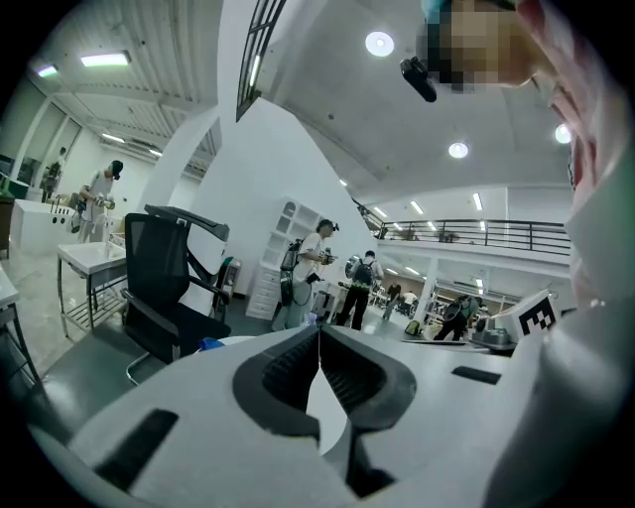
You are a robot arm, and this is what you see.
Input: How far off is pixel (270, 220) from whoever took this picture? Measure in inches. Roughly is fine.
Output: Looks like 93 in.
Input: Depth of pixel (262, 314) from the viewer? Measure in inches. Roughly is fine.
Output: Pixel (262, 314) sits about 76 in away.
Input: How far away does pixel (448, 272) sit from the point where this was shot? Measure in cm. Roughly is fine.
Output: Roughly 434 cm.
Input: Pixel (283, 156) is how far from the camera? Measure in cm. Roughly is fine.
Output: The depth is 232 cm.
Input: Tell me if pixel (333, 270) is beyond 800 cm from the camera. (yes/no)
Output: no
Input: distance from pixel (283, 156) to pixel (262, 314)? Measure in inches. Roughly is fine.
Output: approx 102 in
